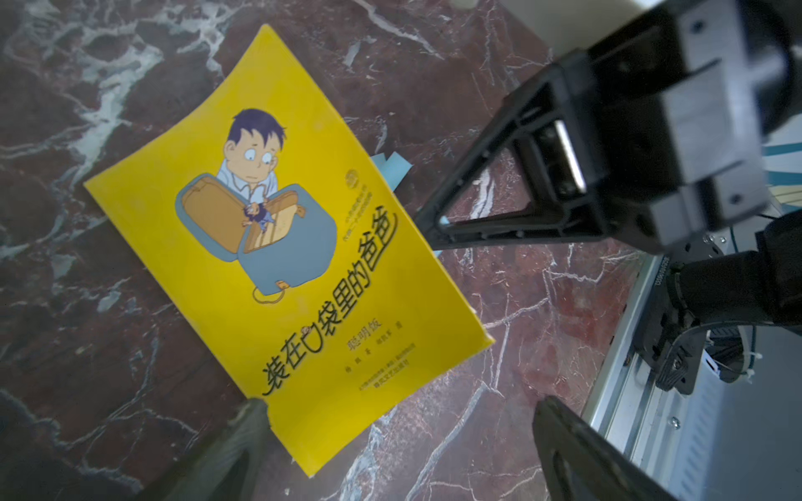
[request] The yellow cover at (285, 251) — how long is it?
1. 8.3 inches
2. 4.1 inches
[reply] 1
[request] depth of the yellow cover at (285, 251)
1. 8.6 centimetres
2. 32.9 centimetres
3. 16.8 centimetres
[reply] 3
